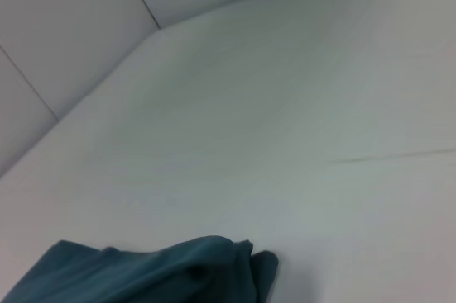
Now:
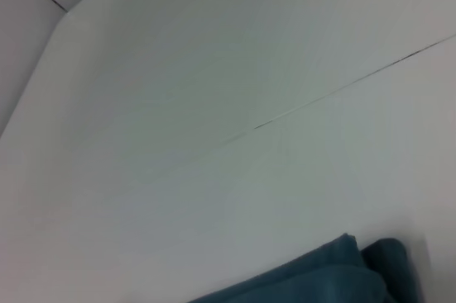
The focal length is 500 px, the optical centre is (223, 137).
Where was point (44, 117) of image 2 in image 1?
[110, 106]
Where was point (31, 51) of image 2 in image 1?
[120, 50]
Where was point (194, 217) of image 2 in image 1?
[178, 210]
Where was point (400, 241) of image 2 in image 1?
[276, 256]
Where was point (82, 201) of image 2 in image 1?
[112, 176]
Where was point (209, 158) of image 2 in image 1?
[205, 176]
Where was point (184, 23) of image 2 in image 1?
[234, 75]
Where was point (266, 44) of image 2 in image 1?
[275, 114]
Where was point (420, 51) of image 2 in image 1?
[353, 155]
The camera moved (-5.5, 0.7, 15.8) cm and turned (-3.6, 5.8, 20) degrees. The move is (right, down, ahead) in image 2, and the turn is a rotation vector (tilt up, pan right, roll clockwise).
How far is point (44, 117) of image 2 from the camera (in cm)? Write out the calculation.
Same point in image 1: (110, 106)
Lens distortion: small
With the camera's turn undone = (110, 106) rotated by (3.6, -5.8, -20) degrees = (46, 124)
Disparity in y = 124 - 117 = 7 px, too small to triangulate
Estimated depth ≈ 76.1 cm
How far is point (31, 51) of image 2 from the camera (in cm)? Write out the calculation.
Same point in image 1: (120, 50)
Lens distortion: small
With the camera's turn undone = (120, 50) rotated by (3.6, -5.8, -20) degrees = (35, 66)
Disparity in y = 66 - 51 = 15 px
Pixels from centre = 66 - 137 = -71 px
Depth = (focal length * move down - pixels from centre * move ahead) / disparity = (500 * 0.7 - (-71) * 15.8) / 15 = (350 - (-1121.8)) / 15 = 1471.8 / 15 = 98.1 cm
